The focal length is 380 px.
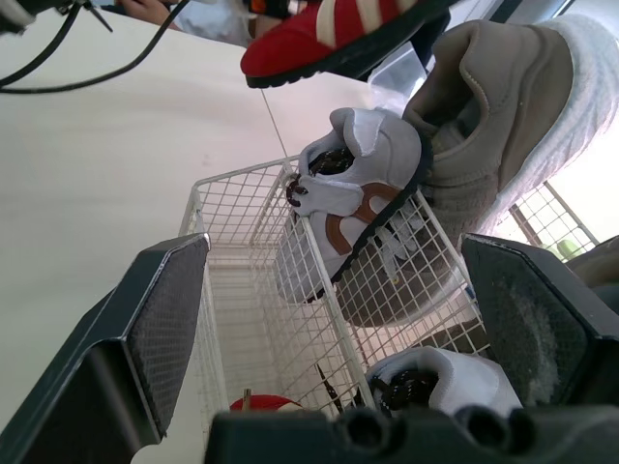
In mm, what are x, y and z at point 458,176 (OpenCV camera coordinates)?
(97, -33, 238)

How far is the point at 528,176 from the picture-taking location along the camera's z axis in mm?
245

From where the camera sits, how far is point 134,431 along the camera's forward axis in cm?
6.6

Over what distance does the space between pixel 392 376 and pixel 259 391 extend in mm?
155

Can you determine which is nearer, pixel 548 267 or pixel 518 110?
pixel 548 267

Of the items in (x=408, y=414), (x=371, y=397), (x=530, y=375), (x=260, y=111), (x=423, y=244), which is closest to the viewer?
(x=408, y=414)

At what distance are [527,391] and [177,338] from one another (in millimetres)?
71

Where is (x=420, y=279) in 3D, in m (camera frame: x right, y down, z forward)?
(0.084, 0.038, 0.277)

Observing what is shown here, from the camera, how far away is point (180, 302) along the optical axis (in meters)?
0.080

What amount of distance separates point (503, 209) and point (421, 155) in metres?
0.078

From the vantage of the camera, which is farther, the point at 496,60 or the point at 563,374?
the point at 496,60

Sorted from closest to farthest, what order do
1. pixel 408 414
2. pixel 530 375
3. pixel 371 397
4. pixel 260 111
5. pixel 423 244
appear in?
pixel 408 414
pixel 530 375
pixel 371 397
pixel 423 244
pixel 260 111

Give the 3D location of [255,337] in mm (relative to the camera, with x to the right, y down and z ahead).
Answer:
(-47, 101, 348)

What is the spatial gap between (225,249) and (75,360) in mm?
344

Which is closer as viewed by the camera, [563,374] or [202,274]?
[563,374]

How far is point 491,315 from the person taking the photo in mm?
87

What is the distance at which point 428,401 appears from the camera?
17.9 cm

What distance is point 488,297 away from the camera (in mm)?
88

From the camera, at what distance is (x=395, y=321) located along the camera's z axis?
325 mm

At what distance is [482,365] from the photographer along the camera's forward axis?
0.171m

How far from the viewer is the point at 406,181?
0.802 ft

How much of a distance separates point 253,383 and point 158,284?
280 mm

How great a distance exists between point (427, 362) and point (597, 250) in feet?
0.307
